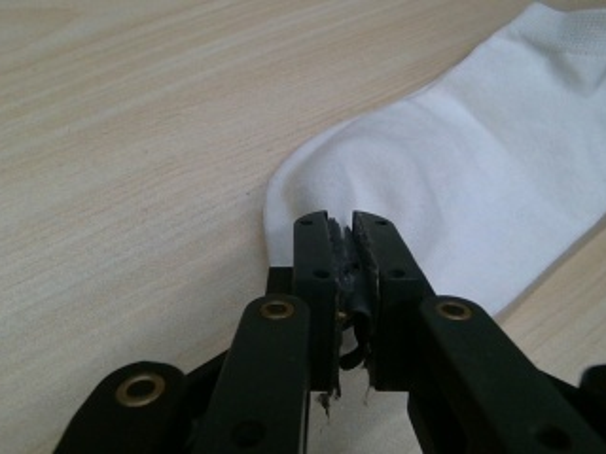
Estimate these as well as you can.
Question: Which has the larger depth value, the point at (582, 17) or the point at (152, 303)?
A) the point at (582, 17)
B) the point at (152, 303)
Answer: A

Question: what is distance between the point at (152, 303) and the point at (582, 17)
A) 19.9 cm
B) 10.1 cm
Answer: A

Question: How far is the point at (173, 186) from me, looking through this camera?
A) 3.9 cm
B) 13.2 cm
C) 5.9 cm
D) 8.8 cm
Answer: B

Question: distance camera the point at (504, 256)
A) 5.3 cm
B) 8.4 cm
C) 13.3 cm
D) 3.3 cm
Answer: C

